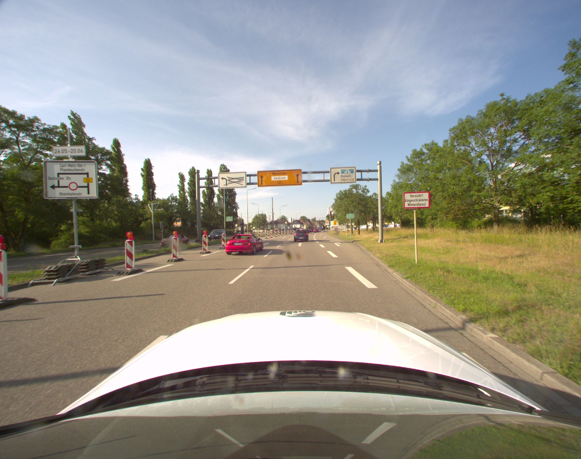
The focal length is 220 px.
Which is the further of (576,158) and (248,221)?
(248,221)

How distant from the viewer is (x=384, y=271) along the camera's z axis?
774 cm

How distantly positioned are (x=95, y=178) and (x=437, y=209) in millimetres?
23298

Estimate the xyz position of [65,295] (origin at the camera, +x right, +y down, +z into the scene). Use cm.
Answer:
(-556, 162, 528)

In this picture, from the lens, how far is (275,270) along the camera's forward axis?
8.09 m

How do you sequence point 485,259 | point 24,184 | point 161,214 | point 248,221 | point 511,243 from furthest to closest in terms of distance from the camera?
point 161,214
point 248,221
point 24,184
point 511,243
point 485,259

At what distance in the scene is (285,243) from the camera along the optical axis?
2205cm

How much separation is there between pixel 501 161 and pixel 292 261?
679 inches

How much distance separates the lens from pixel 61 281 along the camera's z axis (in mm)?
6683

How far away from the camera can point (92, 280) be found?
7100 mm

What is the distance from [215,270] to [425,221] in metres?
59.6

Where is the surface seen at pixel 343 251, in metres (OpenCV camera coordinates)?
(3.25, 1.49, 14.39)

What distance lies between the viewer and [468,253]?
10.1 meters

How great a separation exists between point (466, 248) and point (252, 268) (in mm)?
11340

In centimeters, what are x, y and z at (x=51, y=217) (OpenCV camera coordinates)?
(-2232, -100, 1993)

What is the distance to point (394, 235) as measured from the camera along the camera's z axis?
26423 mm

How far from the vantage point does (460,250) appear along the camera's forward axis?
11415 mm

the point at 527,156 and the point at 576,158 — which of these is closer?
the point at 576,158

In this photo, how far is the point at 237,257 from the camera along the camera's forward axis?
11.6 metres

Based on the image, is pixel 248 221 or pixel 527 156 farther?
pixel 248 221

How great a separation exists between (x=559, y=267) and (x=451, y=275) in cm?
404

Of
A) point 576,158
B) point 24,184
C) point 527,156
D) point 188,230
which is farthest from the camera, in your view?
point 188,230

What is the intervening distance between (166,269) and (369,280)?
762 centimetres
